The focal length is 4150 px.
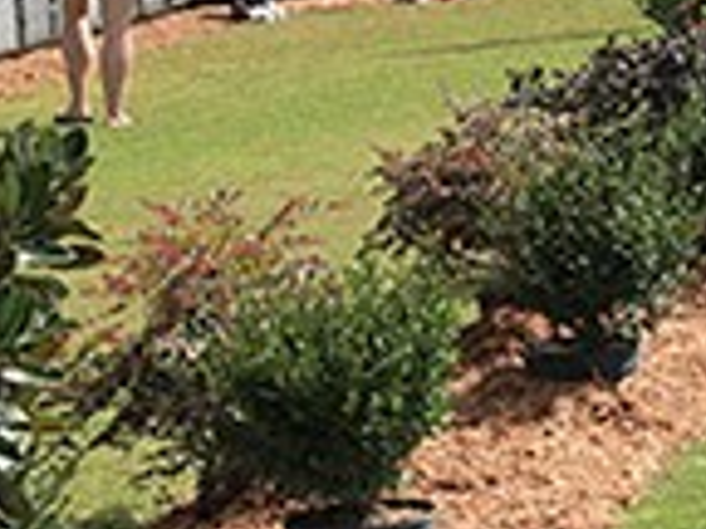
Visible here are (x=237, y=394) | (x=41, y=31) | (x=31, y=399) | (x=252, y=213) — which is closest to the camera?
(x=31, y=399)

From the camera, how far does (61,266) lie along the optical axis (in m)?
6.71

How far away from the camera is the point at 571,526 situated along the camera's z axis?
31.9 feet

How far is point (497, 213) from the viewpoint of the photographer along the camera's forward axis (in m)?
11.2

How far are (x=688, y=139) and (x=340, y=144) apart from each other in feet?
20.5

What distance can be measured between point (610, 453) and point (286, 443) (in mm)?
1777

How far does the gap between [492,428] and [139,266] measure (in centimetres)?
127

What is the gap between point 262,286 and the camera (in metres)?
9.48

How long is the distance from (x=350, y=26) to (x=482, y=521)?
1676cm

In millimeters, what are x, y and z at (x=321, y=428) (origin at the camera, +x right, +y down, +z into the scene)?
(-67, 350, 8873)

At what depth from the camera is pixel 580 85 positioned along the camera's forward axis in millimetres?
13212

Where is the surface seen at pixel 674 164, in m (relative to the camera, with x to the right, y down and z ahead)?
(0.95, -0.30, 12.31)

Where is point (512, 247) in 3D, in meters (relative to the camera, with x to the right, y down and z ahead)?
(0.42, -0.05, 11.03)

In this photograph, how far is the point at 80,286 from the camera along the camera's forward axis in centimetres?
1414

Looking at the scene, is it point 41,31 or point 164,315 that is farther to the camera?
point 41,31

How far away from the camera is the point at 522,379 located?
36.7 feet

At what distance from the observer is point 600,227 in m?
10.9

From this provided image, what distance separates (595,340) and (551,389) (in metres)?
0.18

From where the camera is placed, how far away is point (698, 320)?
12228mm

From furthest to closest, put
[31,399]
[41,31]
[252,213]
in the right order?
[41,31] > [252,213] > [31,399]

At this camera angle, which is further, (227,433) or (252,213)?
(252,213)

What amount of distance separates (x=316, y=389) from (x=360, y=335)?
161 mm
